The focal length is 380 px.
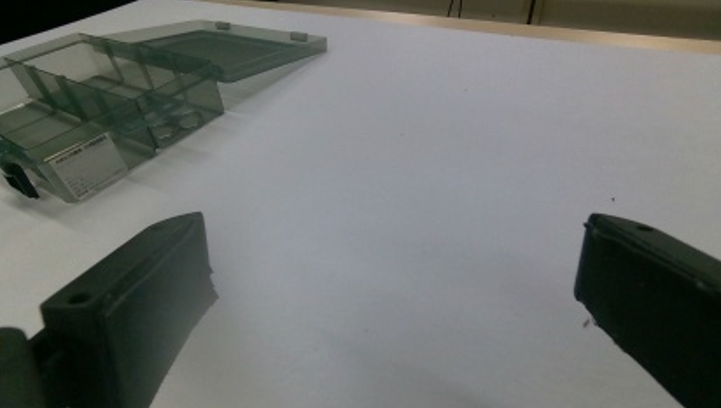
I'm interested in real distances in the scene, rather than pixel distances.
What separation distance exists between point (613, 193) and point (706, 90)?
15.0 cm

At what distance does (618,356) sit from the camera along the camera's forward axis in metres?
0.139

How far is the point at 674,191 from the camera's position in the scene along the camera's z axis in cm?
19.9

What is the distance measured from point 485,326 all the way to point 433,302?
0.89 inches

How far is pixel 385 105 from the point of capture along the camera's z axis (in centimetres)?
28.8

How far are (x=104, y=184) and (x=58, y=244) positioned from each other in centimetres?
4.7

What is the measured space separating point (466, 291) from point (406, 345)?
0.036 metres

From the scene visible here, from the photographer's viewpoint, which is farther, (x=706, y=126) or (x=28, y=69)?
(x=28, y=69)

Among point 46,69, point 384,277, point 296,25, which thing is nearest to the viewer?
point 384,277

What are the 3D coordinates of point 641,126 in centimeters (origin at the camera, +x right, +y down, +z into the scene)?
(18.0, -4.9, 24.3)

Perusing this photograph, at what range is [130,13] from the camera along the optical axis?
0.563 metres

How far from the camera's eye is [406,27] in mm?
419

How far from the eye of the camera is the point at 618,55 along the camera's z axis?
1.063 ft

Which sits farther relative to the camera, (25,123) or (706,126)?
(25,123)

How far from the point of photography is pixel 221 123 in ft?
0.943

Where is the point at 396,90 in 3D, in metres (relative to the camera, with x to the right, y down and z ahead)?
(0.029, -0.092, 0.306)

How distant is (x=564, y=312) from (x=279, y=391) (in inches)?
4.53

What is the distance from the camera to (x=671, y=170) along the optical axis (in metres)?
0.211

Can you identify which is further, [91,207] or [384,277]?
[91,207]

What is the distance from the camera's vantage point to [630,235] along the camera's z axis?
77 mm

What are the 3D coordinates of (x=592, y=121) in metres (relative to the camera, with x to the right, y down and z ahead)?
(0.154, -0.055, 0.252)

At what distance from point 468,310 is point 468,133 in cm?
13.4

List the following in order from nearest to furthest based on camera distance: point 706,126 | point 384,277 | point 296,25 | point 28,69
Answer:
1. point 384,277
2. point 706,126
3. point 28,69
4. point 296,25
